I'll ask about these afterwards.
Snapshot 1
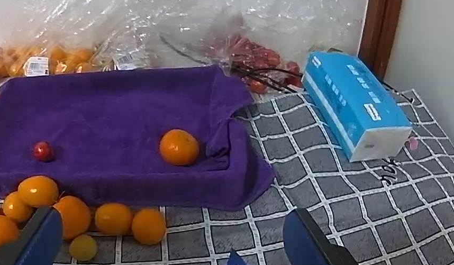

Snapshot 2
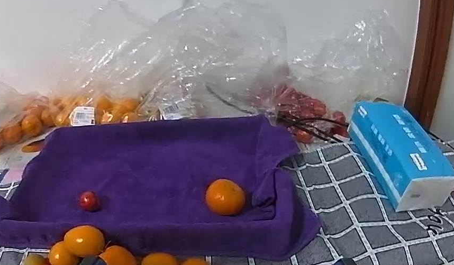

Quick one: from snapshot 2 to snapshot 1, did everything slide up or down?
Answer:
up
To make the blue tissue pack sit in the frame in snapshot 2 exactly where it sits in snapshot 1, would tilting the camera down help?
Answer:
yes
